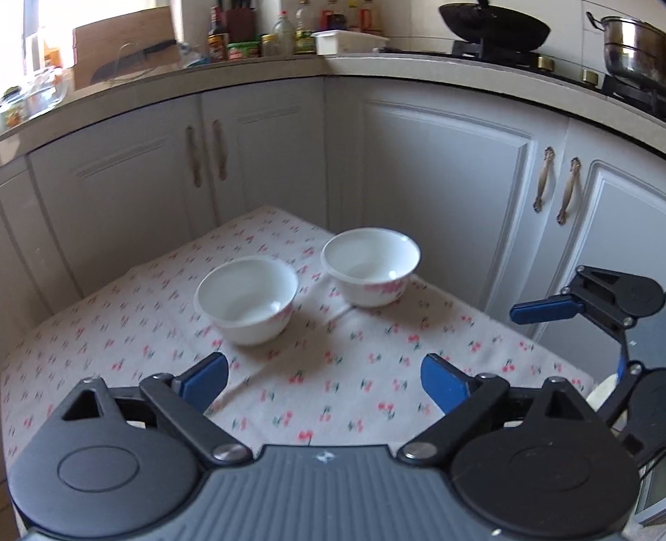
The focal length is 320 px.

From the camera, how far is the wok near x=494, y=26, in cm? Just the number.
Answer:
52.4
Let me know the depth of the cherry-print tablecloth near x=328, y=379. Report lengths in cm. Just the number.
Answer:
29.3
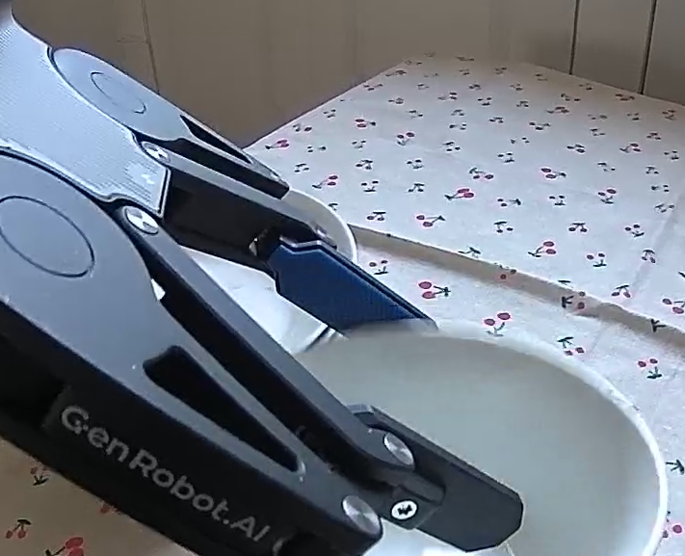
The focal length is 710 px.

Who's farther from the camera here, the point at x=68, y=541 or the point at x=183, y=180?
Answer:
point at x=68, y=541
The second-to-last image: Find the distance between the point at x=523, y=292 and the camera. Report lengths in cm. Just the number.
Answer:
66.5
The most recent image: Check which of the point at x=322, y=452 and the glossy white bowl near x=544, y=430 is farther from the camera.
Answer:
glossy white bowl near x=544, y=430
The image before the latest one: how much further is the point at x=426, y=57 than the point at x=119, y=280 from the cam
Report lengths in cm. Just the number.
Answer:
11.2
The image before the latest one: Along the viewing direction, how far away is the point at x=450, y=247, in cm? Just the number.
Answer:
78.1
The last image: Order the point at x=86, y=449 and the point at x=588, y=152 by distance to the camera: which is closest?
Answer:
point at x=86, y=449
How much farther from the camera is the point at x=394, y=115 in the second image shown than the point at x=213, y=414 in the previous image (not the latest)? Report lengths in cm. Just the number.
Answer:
27.7
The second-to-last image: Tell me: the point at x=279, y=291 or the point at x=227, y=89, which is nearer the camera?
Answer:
point at x=279, y=291
